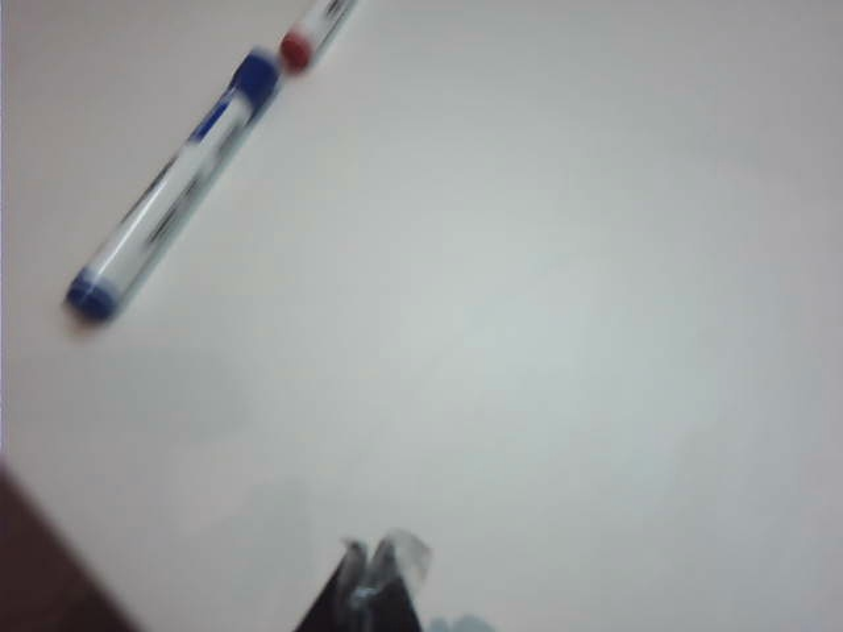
Give me the side offset to the blue marker at 165,198, measured from the fingertips.
[1] left: 0.096m [2] right: 0.096m

[1]

